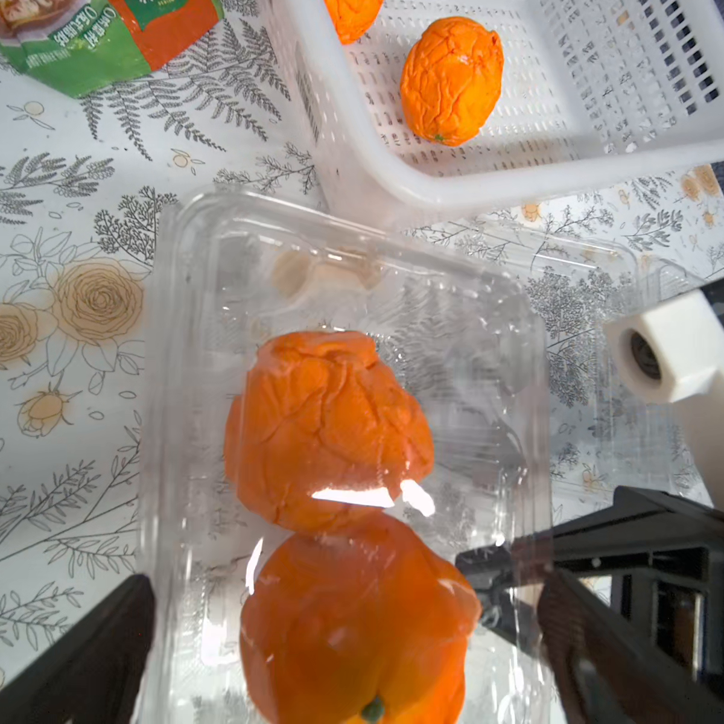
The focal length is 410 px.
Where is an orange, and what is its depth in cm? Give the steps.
Location: (452, 73)
Edges: (405, 64), (498, 97)
Size in pixels = √((498 - 405)² + (97 - 64)²) = 99 px
Real size ≈ 6.2 cm
Distance from the camera = focal length × real size / size in pixels = 410 × 6.2 / 99 = 25.7 cm
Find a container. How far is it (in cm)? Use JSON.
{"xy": [447, 318], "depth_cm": 28.0}
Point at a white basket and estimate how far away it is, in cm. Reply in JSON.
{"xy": [628, 96], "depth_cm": 34.2}
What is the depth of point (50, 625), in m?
0.170
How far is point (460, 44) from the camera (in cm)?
24.5
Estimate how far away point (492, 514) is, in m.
0.258
